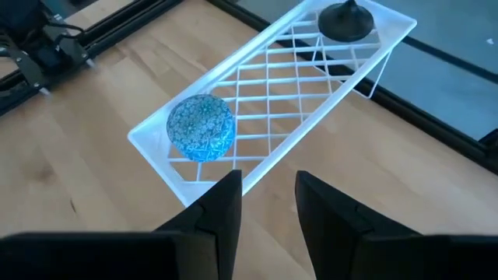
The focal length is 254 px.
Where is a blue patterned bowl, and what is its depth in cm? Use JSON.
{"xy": [201, 126], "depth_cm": 22.8}
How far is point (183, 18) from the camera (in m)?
0.60
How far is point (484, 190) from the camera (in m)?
0.35
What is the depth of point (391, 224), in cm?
6.3
